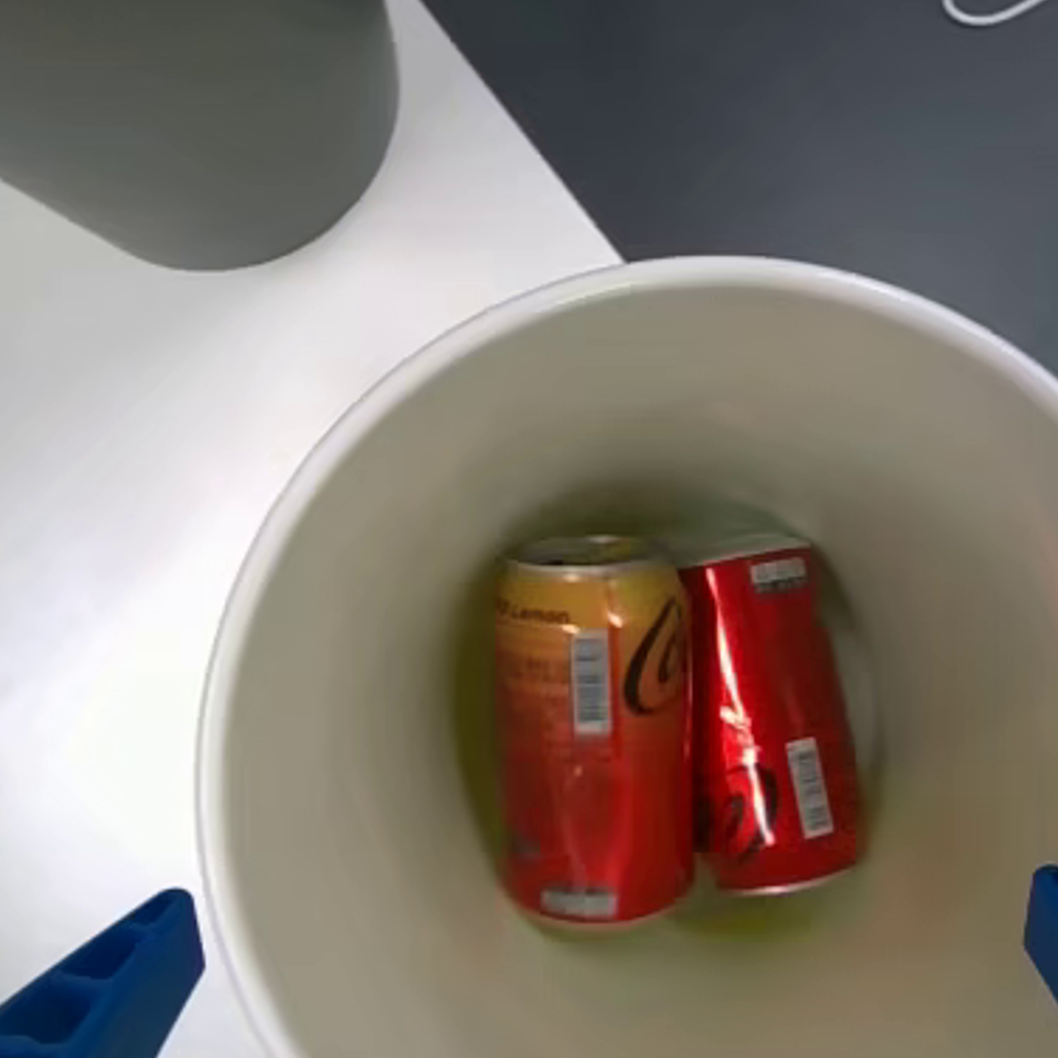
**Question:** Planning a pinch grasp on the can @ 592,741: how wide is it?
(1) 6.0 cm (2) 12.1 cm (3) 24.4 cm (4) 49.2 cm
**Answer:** 1

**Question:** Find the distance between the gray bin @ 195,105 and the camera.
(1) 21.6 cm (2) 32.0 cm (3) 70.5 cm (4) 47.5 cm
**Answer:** 2

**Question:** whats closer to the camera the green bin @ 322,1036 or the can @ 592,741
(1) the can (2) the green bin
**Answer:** 2

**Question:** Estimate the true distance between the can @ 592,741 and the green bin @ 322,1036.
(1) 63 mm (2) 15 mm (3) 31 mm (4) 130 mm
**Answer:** 4

